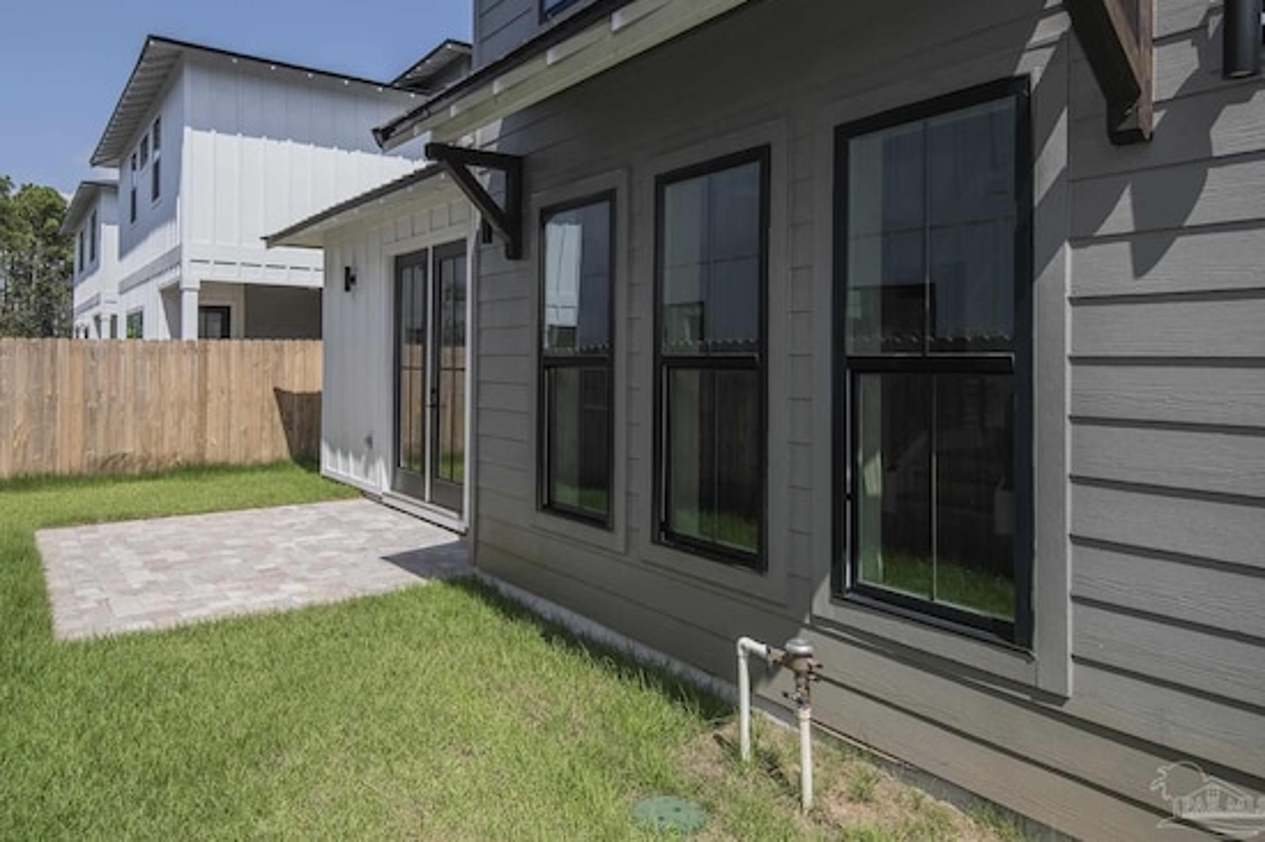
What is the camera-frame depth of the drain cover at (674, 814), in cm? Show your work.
Edge pixels: (632, 809), (706, 819)
Actual size across the view ≈ 23.0 cm
Size in the image = √((706 - 632)² + (819 - 809)²) = 75 px
Focal length ≈ 830 px
Distance = focal length × actual size / size in the image = 830 × 23.0 / 75 = 254.5 cm
